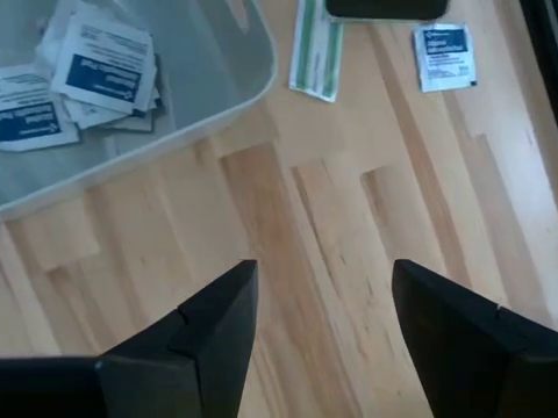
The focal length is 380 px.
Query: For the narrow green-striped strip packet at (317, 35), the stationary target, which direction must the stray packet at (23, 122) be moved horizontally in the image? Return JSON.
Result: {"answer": "right"}
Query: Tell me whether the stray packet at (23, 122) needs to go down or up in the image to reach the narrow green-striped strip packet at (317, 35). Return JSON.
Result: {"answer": "up"}
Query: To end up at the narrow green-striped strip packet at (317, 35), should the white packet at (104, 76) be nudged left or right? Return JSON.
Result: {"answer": "right"}
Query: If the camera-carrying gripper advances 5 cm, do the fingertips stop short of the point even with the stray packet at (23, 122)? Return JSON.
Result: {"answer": true}
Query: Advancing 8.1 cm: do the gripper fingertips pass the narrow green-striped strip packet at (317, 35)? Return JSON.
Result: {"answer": false}
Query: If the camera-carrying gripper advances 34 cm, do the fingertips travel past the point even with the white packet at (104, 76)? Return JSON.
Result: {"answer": true}
